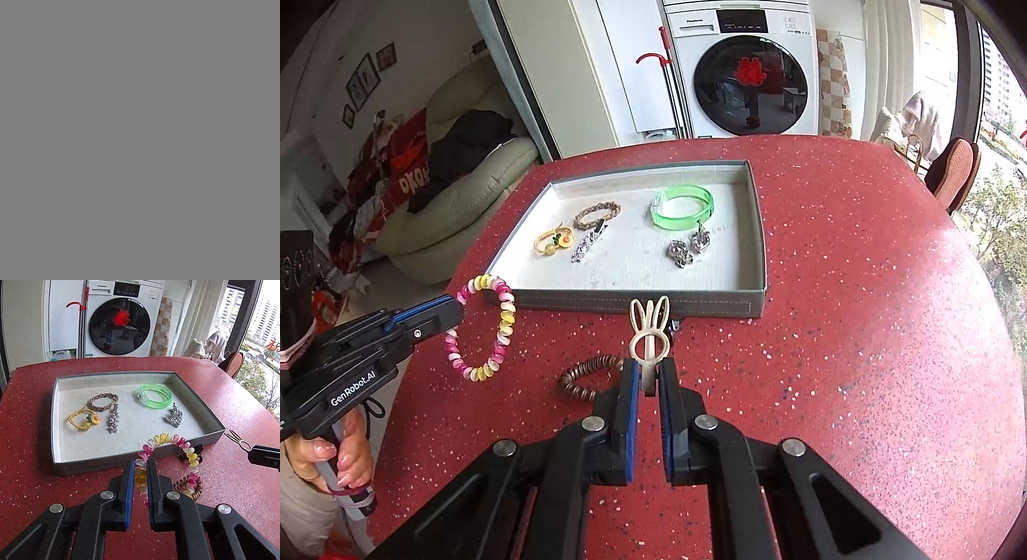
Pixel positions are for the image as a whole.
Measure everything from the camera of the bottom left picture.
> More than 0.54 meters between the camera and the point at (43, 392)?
nope
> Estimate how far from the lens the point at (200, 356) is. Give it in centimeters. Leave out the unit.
91.2
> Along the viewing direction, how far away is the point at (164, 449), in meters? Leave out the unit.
0.234
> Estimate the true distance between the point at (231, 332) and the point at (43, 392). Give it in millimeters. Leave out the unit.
1331
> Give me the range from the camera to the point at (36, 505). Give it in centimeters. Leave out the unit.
16.3
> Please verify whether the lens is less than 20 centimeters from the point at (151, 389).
nope
